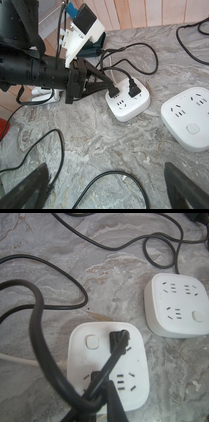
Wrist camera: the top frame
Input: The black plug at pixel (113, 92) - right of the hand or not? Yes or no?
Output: yes
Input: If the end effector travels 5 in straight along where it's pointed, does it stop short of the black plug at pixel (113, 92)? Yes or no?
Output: yes
